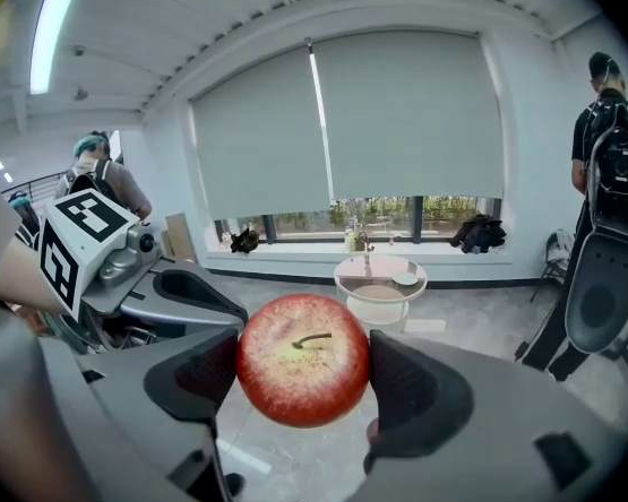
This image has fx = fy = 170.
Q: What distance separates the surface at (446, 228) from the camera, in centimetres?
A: 176 cm.
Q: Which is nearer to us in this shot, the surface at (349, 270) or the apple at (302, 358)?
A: The apple at (302, 358).
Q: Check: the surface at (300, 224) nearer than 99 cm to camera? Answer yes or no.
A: No.
